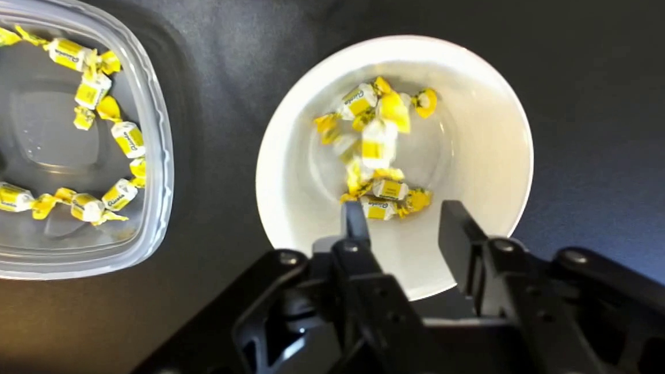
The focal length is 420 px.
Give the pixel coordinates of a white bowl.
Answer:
(488,145)

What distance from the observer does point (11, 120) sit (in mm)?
289

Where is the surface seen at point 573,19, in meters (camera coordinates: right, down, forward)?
(0.166, -0.115, 0.294)

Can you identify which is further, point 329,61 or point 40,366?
point 40,366

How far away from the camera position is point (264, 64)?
29.1 cm

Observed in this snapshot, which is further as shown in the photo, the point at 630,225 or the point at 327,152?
the point at 630,225

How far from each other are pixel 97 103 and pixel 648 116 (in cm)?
39.7

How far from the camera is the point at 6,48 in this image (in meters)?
0.274

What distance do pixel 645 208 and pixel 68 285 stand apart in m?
0.476

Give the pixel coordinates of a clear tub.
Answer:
(161, 156)

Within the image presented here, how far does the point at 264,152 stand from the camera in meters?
0.234

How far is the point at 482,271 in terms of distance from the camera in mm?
135

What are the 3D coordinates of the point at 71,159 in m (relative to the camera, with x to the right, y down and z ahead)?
(-0.187, -0.020, 0.301)

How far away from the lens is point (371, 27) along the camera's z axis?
0.288m

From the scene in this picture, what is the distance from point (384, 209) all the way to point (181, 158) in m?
0.153

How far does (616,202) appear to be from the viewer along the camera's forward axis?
348 mm

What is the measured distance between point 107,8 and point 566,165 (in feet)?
1.140

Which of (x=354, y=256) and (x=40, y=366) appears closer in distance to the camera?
(x=354, y=256)

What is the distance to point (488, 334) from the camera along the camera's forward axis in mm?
94
